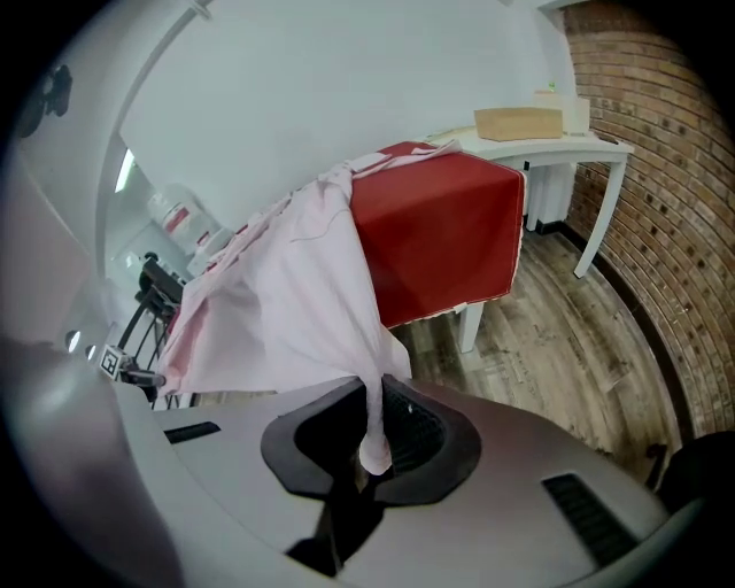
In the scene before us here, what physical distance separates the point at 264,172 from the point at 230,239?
0.509 m

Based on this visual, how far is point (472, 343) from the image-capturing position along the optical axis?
0.689m

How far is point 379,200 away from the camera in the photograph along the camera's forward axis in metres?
0.264

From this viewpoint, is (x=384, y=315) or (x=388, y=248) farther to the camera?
(x=384, y=315)

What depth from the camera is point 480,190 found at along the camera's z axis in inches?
7.92

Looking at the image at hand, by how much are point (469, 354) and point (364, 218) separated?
0.788 meters

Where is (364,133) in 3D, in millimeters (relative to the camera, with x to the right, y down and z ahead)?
(-50, -773, 677)

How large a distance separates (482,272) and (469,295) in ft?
0.208

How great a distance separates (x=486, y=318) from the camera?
2.638 ft

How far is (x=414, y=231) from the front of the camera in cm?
24.8

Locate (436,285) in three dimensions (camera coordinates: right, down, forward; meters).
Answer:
(0.119, -0.013, 0.324)

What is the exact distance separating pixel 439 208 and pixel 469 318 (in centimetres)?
45.6

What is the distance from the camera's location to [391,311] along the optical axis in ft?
1.220

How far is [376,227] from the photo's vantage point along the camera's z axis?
24.4 centimetres

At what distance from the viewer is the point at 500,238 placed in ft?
0.827

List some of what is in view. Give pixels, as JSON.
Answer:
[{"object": "brick wall", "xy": [667, 172]}]

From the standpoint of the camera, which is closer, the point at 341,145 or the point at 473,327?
the point at 473,327
